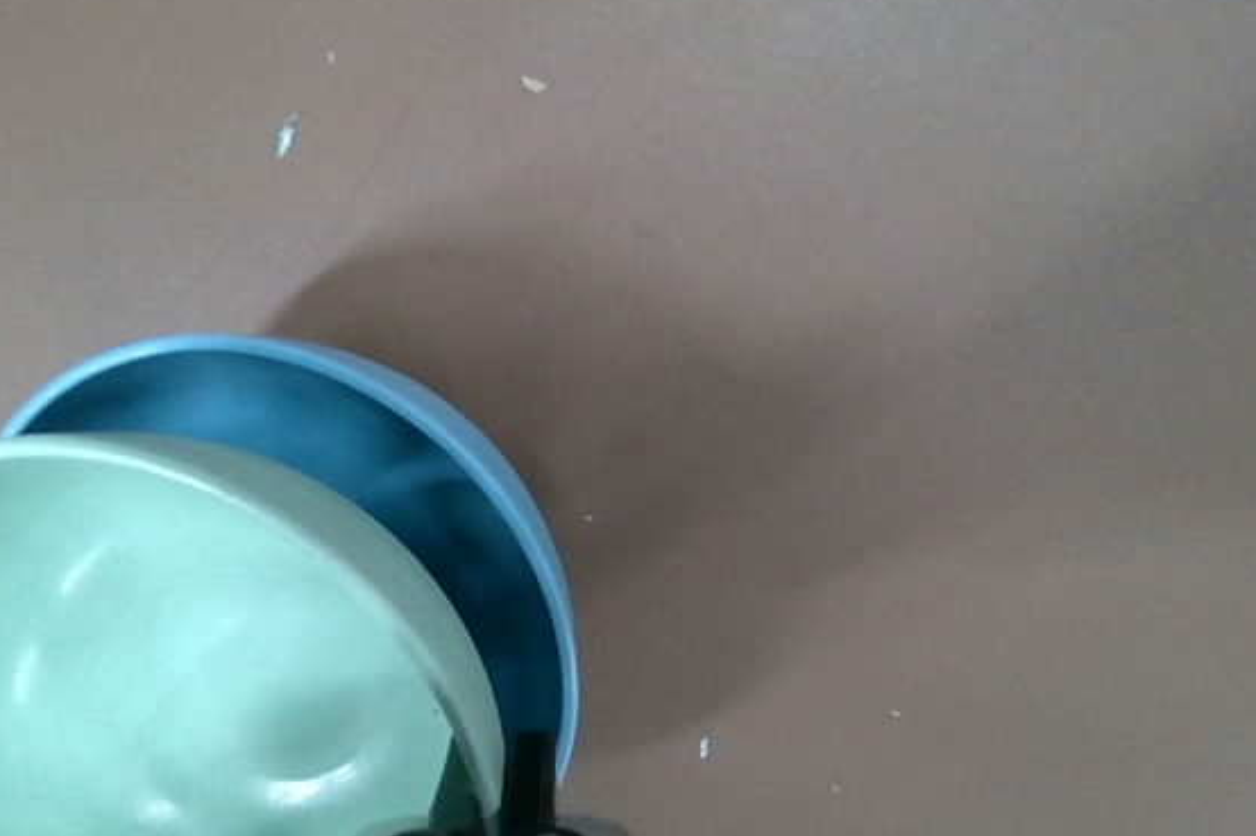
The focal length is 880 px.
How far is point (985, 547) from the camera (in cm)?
19.7
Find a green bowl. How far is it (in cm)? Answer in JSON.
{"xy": [128, 685], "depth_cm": 18.4}
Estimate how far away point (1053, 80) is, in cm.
16.8
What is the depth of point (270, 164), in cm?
19.7
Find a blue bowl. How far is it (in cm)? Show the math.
Location: (434, 501)
Edge pixels: (119, 351), (573, 630)
Size in pixels = √((573 - 119)² + (630 - 351)²) = 533 px
Real size ≈ 11.1 cm
Distance from the camera = focal length × real size / size in pixels = 880 × 11.1 / 533 = 18.3 cm
